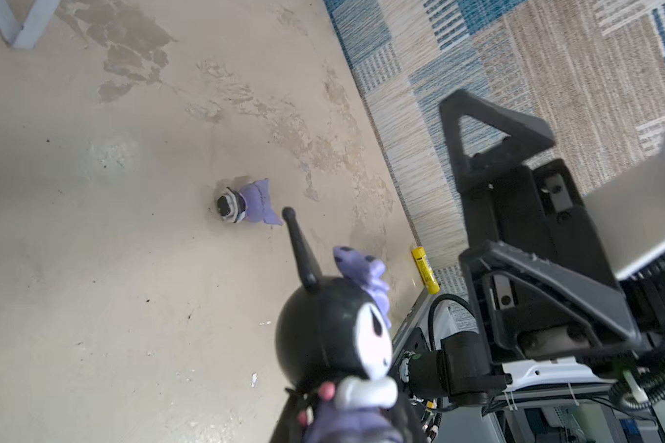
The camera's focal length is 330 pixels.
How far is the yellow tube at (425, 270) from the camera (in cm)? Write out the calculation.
True size: about 10.1 cm
Edges: (416, 248), (435, 293)
Size in the image = sqrt((435 - 416)^2 + (293 - 248)^2) = 49 px
Distance = focal length * true size / size in the image = 330 * 10.1 / 49 = 68.0 cm
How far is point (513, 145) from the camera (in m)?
0.205
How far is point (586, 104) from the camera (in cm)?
60.0
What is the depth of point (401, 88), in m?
0.750
